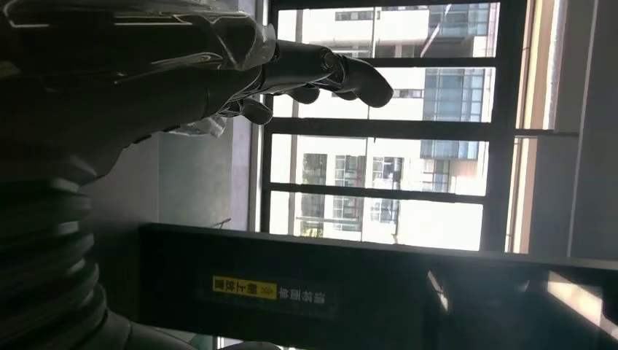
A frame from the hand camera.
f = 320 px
the point at x=506, y=304 depth value ... 0.347 m
sensor-to-point at x=100, y=246 distance ... 0.353 m
the point at x=100, y=246 / the point at x=506, y=304 distance ... 0.459 m
